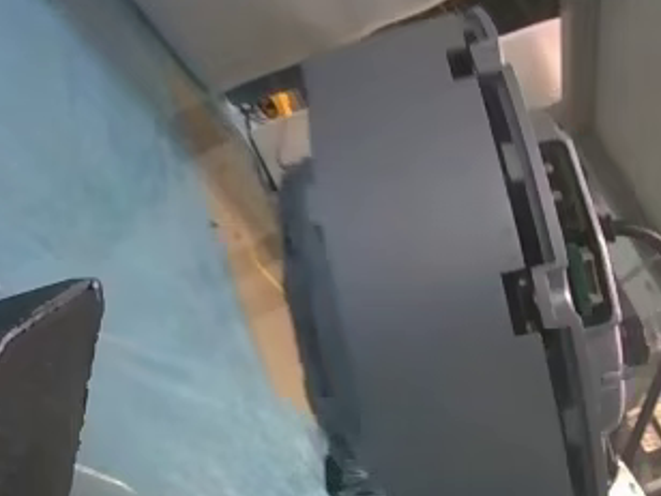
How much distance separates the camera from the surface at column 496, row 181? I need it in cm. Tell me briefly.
Depth: 11 centimetres.
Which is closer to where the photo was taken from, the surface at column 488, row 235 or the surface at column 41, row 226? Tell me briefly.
Going with the surface at column 488, row 235.
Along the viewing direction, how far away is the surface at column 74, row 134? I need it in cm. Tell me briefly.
That's 44 centimetres.
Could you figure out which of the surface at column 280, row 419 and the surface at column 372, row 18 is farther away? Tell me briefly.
The surface at column 372, row 18 is more distant.
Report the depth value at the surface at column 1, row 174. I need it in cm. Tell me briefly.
I'd estimate 32 centimetres.
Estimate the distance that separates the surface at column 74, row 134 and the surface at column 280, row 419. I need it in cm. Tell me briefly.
Estimated: 23 centimetres.
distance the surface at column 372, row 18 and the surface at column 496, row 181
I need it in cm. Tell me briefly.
approx 87 centimetres
